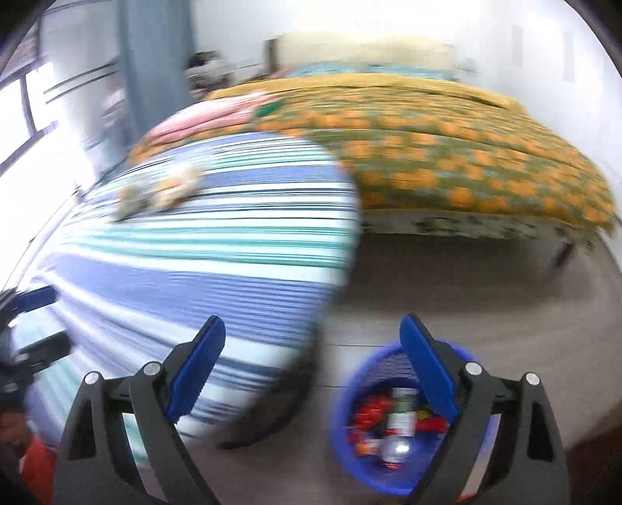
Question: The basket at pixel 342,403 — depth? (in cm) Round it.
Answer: Around 29 centimetres.

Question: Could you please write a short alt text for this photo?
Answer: A robot gripper with blue-padded fingers is seen in a bright bedroom with two beds.

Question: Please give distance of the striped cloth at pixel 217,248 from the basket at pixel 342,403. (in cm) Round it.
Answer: Around 26 centimetres.

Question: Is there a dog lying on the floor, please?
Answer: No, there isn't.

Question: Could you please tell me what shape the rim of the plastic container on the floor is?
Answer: Round.

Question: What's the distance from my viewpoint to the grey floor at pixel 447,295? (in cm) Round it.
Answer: I'd estimate 65 centimetres.

